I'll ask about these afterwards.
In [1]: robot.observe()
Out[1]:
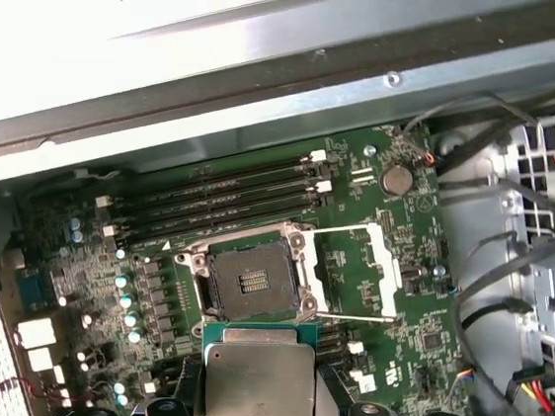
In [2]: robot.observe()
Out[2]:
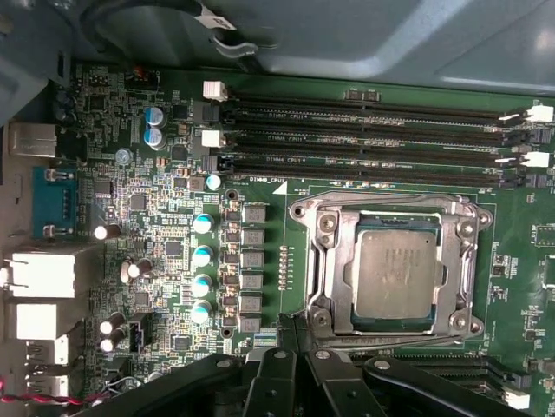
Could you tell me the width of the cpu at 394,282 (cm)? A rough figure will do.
around 4 cm
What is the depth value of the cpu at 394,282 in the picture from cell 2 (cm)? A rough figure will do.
around 17 cm
